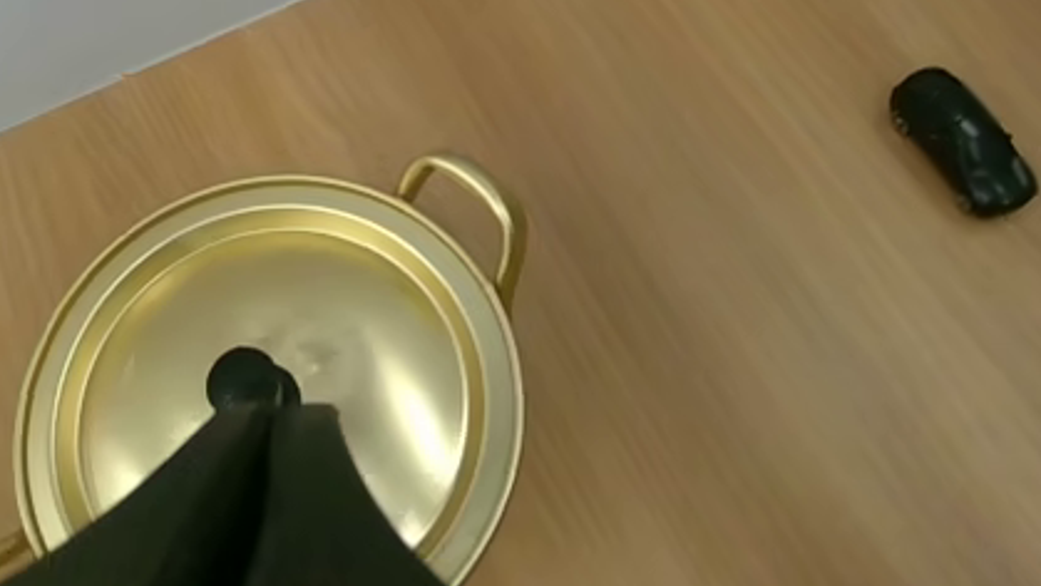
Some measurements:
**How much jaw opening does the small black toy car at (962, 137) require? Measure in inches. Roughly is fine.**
around 1 in

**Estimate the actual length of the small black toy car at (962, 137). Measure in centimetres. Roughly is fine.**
around 7 cm

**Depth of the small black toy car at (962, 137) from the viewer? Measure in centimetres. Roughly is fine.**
around 38 cm

